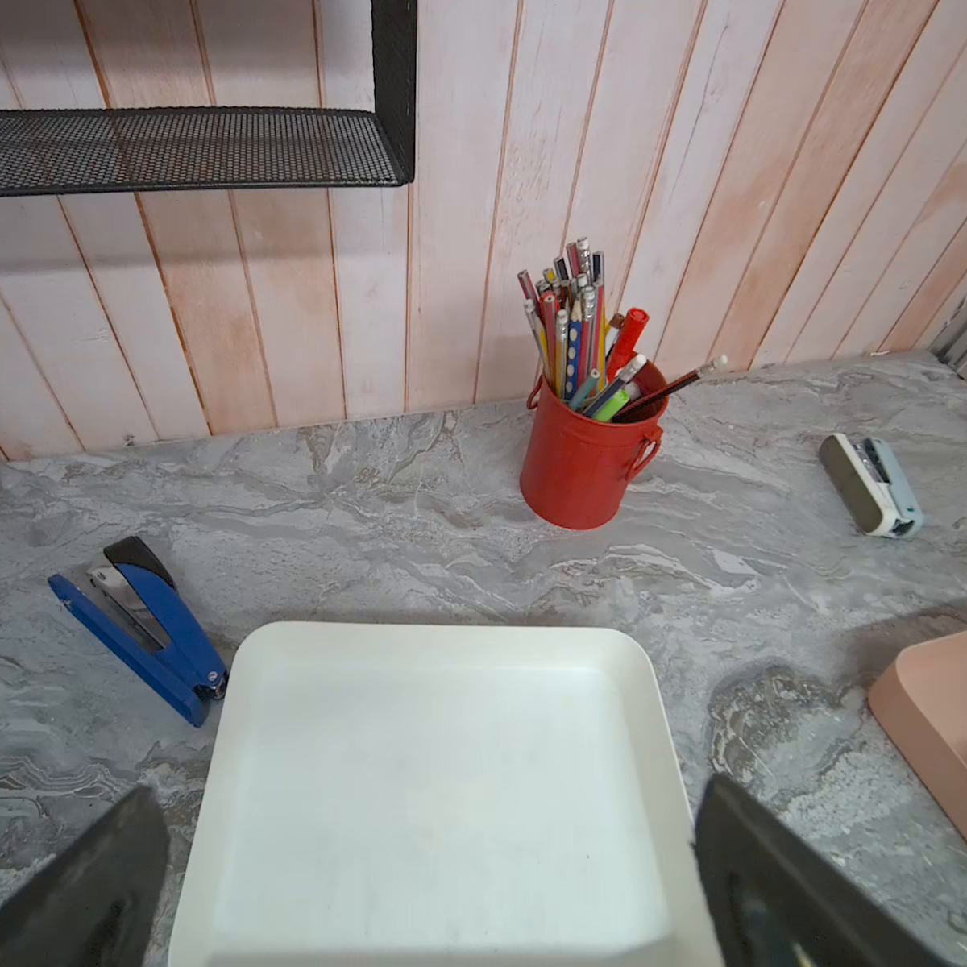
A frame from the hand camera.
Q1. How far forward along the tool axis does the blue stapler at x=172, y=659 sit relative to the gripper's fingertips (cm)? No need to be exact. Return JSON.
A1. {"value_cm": 21}

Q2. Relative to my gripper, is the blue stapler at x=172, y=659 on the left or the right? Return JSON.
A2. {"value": "left"}

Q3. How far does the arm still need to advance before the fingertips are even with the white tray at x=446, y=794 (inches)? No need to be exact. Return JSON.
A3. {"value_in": 6}

